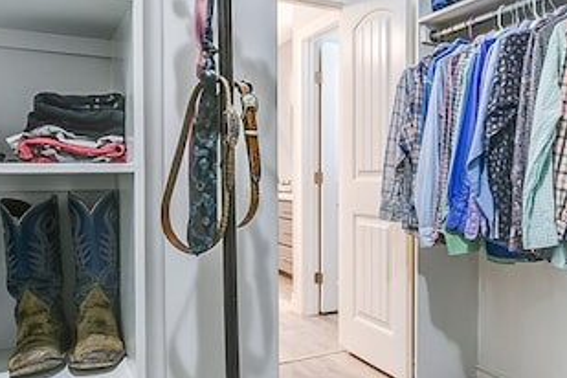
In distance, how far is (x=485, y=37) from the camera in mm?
1715

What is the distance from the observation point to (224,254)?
4.14 ft

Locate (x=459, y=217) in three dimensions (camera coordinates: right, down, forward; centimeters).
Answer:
(57, 9, 163)

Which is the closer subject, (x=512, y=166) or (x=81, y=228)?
(x=81, y=228)

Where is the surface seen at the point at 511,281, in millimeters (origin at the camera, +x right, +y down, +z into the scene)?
(1014, 410, 2227)

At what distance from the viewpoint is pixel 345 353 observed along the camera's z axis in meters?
2.94

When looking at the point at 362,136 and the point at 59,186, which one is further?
the point at 362,136

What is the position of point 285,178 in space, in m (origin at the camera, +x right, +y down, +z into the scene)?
(0.04, -0.10, 5.09)

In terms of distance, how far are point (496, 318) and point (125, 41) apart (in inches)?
78.0

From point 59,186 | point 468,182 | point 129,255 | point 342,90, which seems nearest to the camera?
point 129,255

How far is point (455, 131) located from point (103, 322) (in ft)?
3.92

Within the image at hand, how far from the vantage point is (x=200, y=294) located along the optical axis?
4.95 ft

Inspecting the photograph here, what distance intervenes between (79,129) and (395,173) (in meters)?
1.24

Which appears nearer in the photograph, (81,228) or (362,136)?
(81,228)

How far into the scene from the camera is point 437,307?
92.1 inches

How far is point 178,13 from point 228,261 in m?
0.70

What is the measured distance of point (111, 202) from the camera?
1.23 m

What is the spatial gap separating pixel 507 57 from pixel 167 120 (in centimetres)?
103

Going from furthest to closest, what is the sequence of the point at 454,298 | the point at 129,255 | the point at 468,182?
the point at 454,298 → the point at 468,182 → the point at 129,255

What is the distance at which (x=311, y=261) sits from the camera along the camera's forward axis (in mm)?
3863

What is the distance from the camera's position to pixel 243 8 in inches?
60.8

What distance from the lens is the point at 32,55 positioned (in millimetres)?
1325

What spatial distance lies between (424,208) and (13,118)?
125 cm
